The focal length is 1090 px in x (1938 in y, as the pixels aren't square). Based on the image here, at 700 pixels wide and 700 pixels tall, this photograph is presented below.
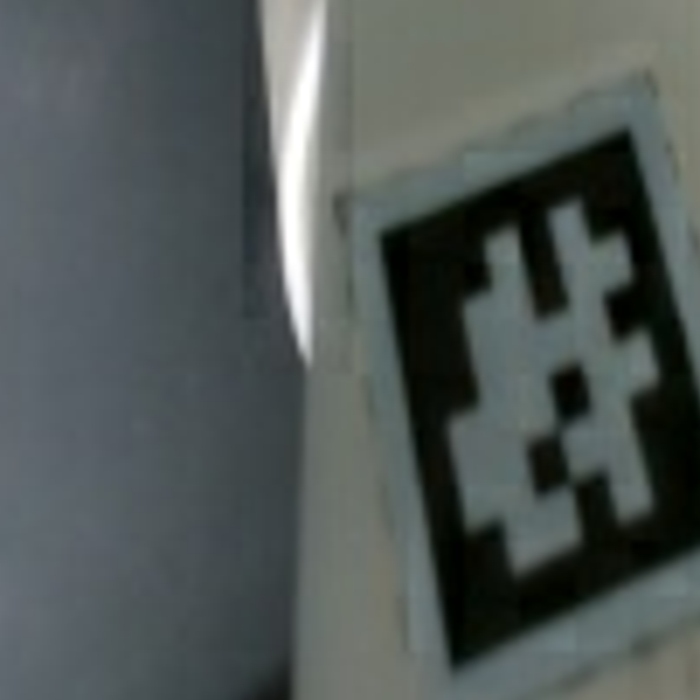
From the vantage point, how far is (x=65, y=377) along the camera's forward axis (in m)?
0.211

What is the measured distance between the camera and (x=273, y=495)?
23.6 cm

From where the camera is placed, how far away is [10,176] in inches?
7.48

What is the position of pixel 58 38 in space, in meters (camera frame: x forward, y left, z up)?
(0.180, 0.046, 0.028)

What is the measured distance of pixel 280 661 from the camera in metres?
0.261

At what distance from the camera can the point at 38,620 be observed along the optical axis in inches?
9.46

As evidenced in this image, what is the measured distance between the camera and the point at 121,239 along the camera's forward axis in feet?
0.653

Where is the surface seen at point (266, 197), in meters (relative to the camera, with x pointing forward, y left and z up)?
(0.200, 0.015, 0.016)

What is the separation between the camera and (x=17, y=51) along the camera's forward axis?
7.08 inches

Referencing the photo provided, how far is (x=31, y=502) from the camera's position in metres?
0.224

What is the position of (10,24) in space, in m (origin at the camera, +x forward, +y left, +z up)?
(0.177, 0.053, 0.029)

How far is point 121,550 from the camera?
23.5 cm
